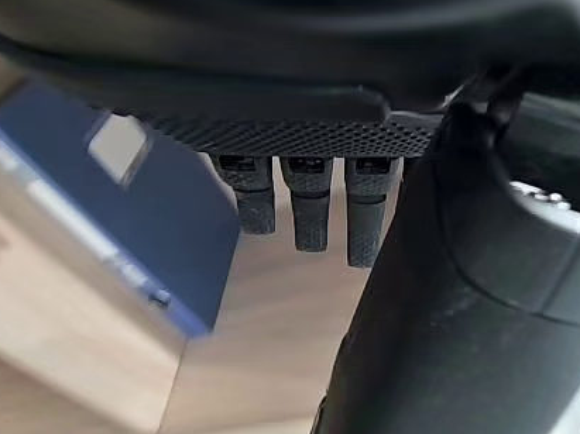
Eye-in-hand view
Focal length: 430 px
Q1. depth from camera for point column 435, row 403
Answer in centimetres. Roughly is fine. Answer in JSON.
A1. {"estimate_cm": 6}

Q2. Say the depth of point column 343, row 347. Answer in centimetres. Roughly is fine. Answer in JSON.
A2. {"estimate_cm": 8}

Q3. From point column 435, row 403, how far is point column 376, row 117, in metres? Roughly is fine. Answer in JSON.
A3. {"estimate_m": 0.05}

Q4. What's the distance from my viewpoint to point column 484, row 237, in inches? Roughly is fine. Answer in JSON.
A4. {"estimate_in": 2}

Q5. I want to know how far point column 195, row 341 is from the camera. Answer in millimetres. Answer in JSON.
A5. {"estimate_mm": 492}

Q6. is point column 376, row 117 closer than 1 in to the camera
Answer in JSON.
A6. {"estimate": false}

